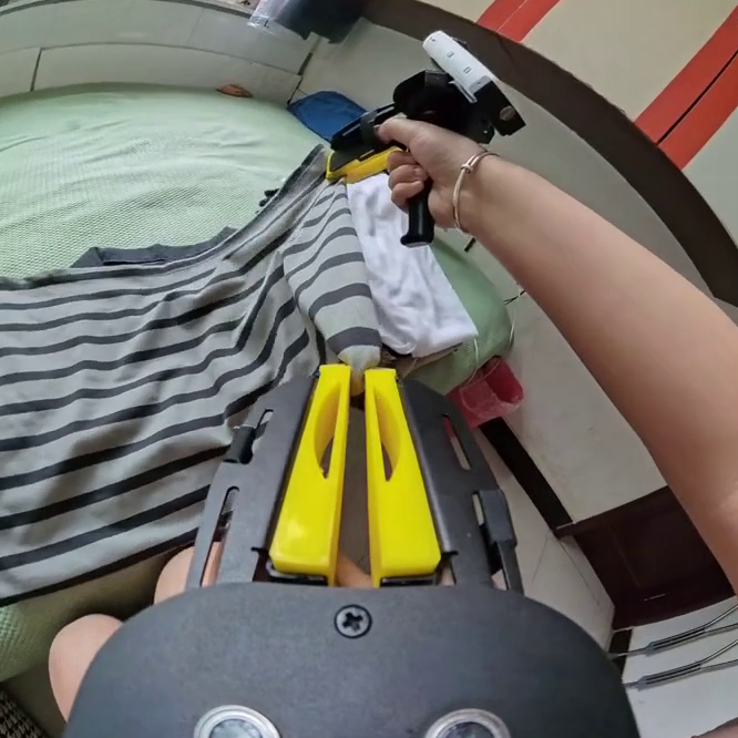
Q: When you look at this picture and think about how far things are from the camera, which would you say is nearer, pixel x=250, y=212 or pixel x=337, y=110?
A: Pixel x=250, y=212 is the nearer one.
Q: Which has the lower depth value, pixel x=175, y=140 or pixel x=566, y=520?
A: I'd say pixel x=175, y=140.
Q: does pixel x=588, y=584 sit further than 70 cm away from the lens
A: yes
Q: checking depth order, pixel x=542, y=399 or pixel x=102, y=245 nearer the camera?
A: Going with pixel x=102, y=245.
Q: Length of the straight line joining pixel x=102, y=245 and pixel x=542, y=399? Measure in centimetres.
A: The distance is about 152.7 cm.
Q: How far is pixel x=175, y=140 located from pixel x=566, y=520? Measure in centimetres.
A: 236.0 cm
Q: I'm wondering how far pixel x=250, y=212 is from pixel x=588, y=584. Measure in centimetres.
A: The distance is about 249.2 cm.
